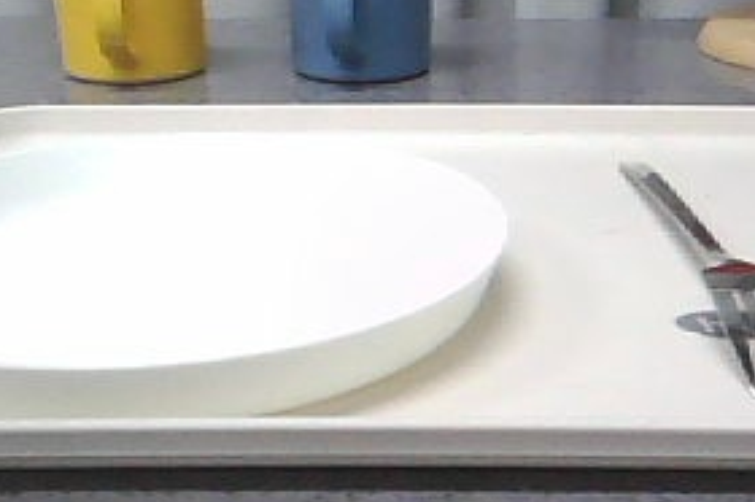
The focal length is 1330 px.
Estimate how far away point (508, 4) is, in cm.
82.0
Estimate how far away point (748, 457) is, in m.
0.266
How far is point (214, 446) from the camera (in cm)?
26.7
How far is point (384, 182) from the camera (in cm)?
42.0
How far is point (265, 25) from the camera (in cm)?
78.1
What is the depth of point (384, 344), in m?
0.298
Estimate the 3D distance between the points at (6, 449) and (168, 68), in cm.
38.0
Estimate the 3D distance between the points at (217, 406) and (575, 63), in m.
0.549
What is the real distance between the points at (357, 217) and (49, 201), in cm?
9.7
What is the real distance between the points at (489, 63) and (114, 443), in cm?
62.3
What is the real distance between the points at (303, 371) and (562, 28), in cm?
53.6
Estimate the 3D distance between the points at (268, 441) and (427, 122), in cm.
26.6
